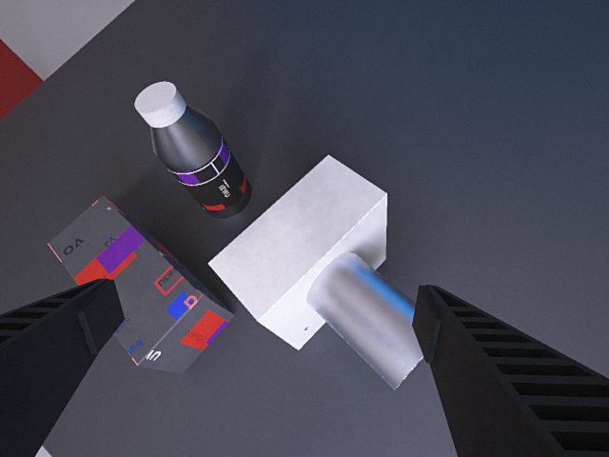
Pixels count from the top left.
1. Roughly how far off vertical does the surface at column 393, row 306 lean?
68 deg
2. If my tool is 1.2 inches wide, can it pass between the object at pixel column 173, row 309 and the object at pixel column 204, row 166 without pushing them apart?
yes
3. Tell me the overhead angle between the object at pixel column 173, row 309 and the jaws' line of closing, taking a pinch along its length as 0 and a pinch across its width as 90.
40 deg
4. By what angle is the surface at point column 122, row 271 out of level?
0 deg
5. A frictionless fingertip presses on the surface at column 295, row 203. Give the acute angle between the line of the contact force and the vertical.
0 deg
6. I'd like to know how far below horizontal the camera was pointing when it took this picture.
59 deg
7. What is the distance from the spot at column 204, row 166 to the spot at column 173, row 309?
4.2 inches
